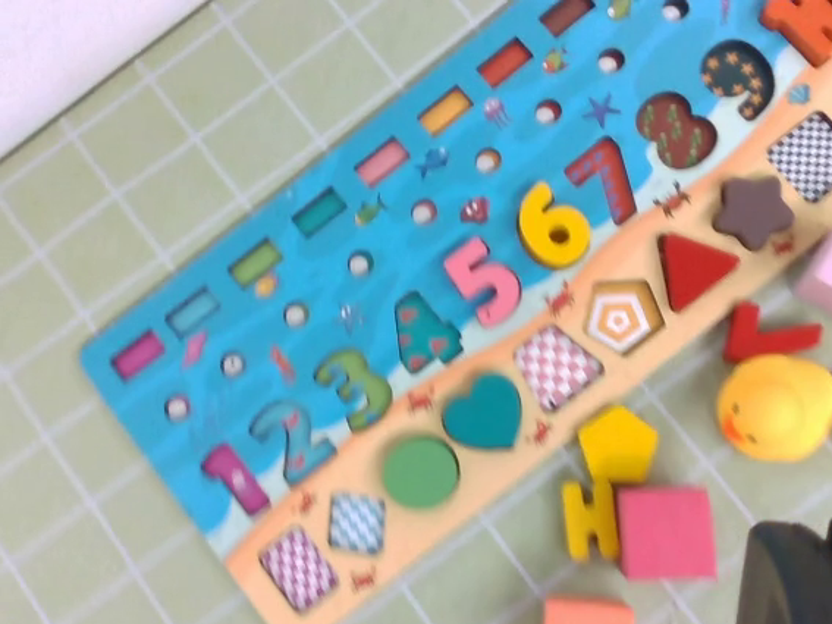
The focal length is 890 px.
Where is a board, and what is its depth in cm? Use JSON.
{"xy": [325, 294], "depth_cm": 44.0}
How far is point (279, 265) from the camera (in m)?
0.446
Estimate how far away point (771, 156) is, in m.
0.437
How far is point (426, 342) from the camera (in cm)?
43.2
